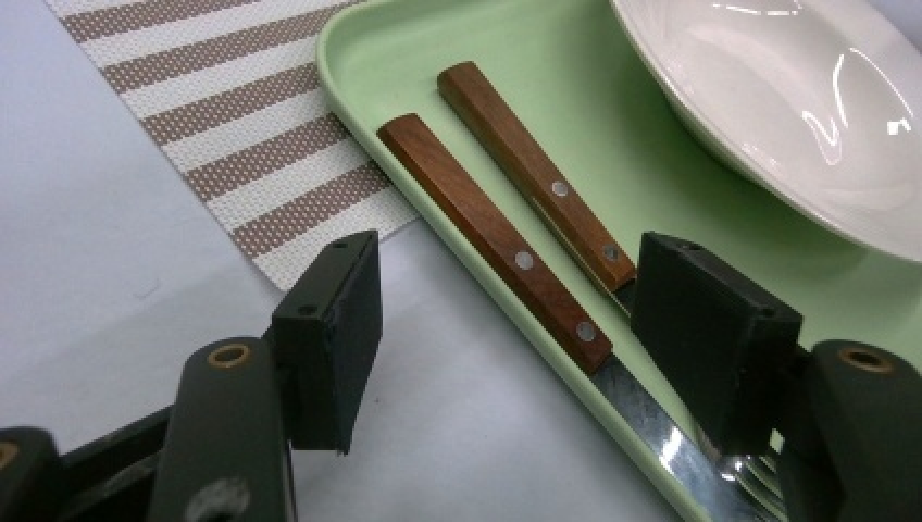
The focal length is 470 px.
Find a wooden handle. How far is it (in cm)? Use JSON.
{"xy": [405, 135], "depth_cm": 14.9}
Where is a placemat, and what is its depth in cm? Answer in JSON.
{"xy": [205, 66], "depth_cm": 15.5}
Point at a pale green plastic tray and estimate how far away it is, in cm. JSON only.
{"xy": [549, 46], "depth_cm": 21.5}
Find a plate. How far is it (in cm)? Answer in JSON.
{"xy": [788, 75], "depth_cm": 25.9}
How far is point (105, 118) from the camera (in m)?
0.136
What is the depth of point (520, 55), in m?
0.205
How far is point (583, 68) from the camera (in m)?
0.216
